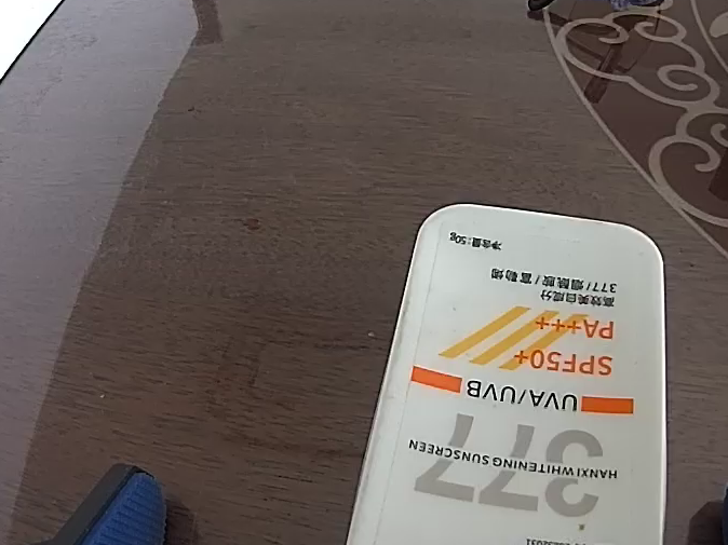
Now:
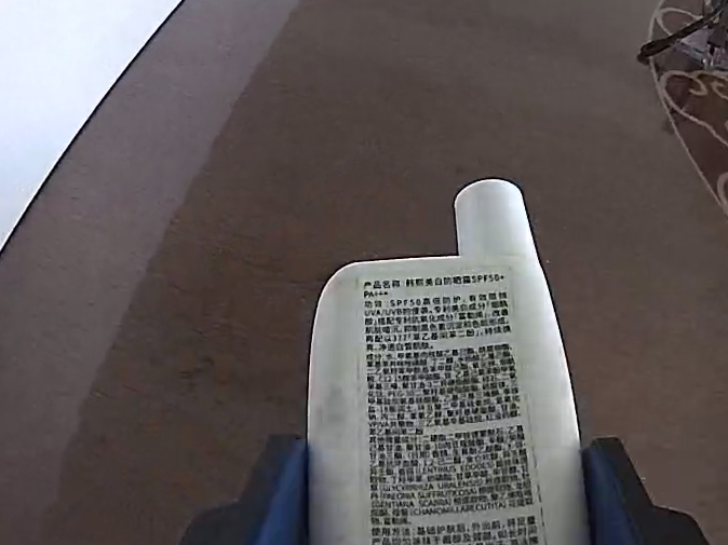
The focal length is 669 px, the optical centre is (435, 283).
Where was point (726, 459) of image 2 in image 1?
[705, 413]
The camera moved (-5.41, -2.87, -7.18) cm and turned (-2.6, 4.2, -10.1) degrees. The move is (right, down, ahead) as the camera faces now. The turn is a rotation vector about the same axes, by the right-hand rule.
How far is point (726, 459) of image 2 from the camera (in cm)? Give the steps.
In image 1: (705, 413)
Lens distortion: too large to triangulate
Depth ≈ 18.8 cm
